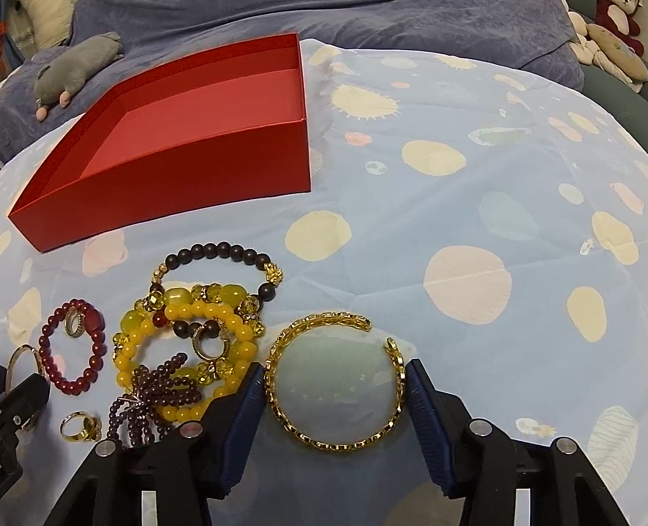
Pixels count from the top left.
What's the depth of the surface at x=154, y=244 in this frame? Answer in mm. roughly 170 mm
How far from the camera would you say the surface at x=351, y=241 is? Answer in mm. roughly 159 mm
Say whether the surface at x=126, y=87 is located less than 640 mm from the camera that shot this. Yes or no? yes
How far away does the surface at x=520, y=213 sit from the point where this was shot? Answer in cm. roughly 16.8 cm
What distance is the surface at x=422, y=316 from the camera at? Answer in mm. roughly 133 mm
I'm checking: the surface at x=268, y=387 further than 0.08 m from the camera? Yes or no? yes
